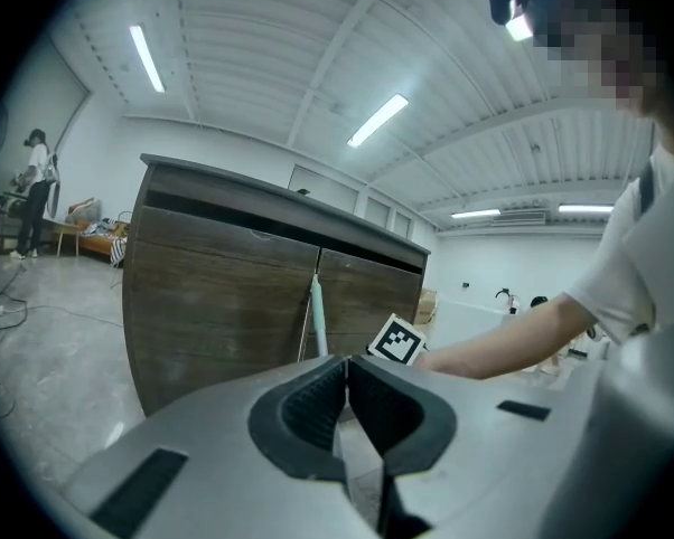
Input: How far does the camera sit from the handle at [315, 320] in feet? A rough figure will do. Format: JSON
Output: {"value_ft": 1}
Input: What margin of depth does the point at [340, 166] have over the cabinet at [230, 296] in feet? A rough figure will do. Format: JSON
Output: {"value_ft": 10}
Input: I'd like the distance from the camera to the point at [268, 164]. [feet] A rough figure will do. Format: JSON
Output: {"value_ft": 9}
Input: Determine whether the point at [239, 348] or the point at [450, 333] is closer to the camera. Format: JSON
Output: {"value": "point at [239, 348]"}
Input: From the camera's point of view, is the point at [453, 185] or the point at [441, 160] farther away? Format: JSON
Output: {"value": "point at [453, 185]"}
